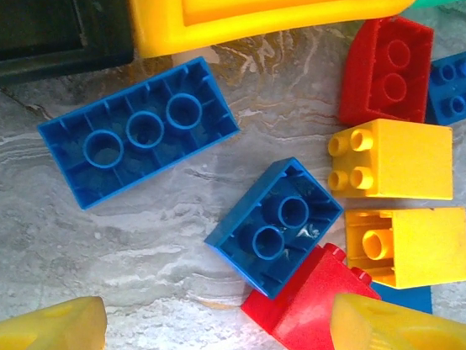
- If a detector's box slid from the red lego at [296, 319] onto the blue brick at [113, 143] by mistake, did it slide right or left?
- Left
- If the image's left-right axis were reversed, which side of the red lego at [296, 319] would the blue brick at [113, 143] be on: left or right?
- Right
